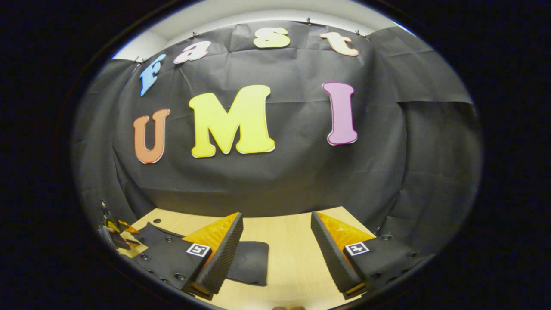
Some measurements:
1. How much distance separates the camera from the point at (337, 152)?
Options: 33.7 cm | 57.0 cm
57.0 cm
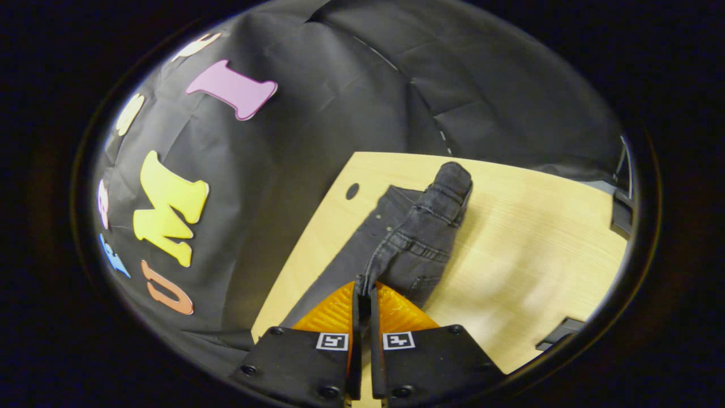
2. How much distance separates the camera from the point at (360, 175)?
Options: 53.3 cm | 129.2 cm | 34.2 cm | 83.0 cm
53.3 cm
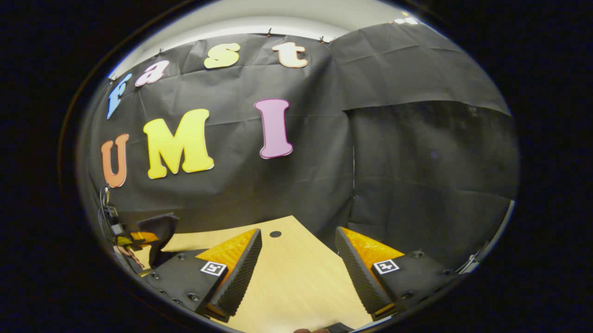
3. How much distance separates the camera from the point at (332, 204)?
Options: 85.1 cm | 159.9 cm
85.1 cm
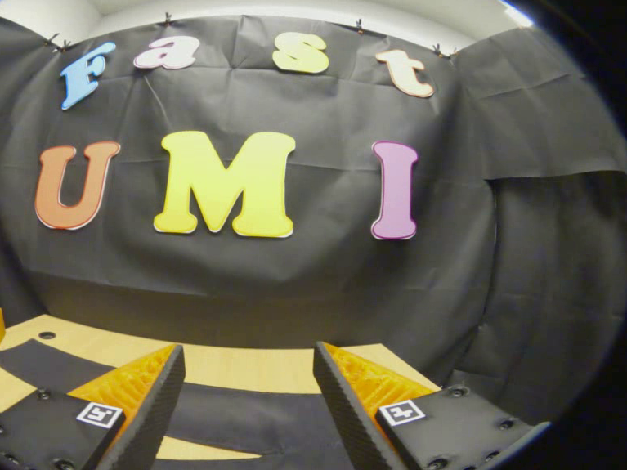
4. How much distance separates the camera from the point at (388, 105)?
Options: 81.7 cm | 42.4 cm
81.7 cm
